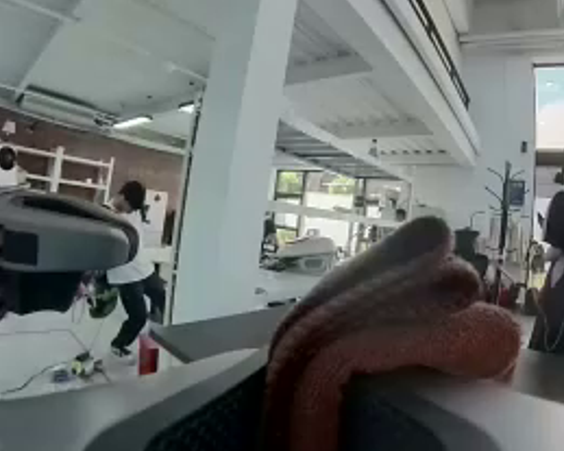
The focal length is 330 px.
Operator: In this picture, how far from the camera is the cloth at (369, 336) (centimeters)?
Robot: 8.3 centimeters
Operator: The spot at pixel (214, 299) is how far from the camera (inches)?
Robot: 48.9 inches
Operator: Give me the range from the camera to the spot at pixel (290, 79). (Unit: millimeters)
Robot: 3308 millimeters
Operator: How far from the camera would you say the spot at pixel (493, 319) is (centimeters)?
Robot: 8.0 centimeters
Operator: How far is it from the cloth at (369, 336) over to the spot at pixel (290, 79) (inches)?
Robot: 141.6 inches
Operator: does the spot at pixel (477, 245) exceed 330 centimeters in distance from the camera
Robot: no
